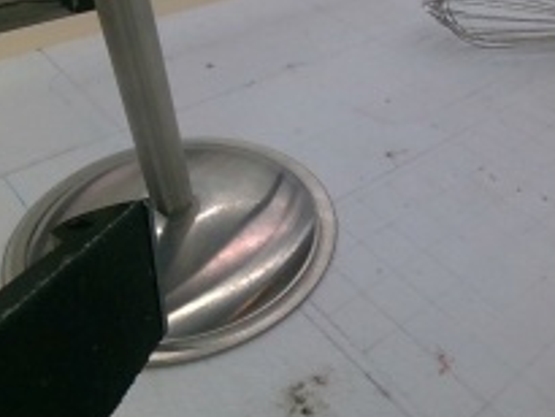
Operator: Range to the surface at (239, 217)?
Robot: 28.6 centimetres.
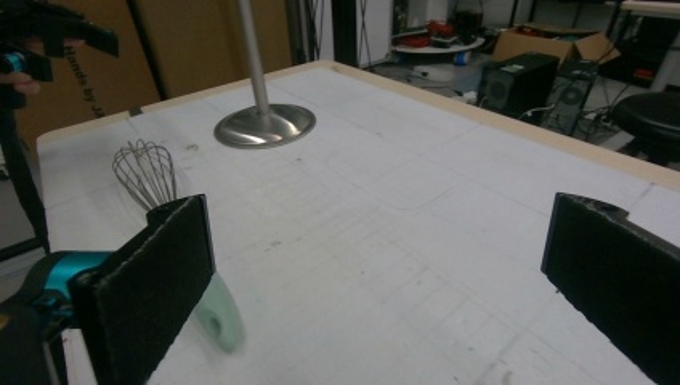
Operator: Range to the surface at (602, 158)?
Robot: 40.1 centimetres.
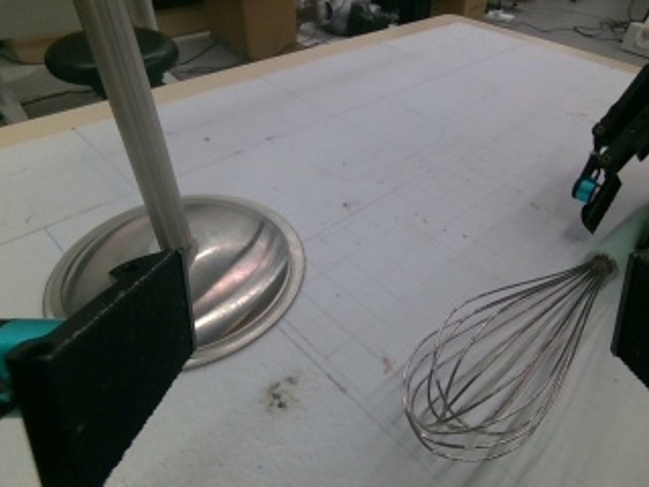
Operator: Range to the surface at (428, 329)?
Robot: 24.3 centimetres.
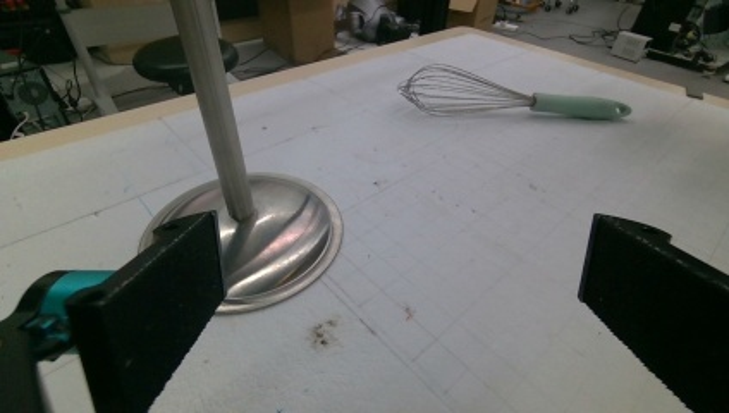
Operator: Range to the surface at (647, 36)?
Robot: 247.8 centimetres.
